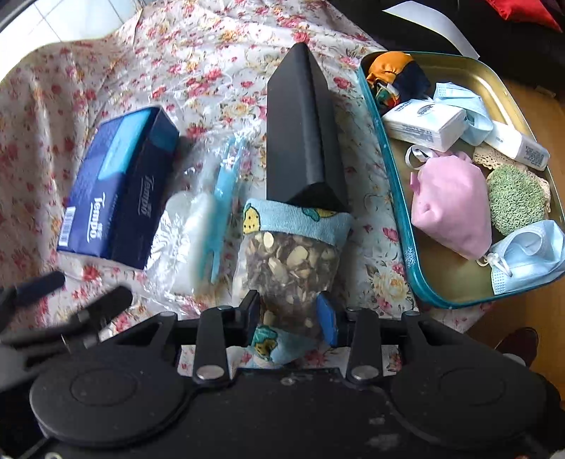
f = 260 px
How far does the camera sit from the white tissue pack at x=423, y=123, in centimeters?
18.6 centimeters
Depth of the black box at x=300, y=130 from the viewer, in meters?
0.167 meters
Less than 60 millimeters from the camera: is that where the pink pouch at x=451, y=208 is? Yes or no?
no
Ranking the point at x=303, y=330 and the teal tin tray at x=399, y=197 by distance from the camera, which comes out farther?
the teal tin tray at x=399, y=197
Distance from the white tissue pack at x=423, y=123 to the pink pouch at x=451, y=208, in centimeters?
8.1 centimeters
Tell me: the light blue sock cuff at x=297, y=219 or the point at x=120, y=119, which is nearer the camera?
the light blue sock cuff at x=297, y=219
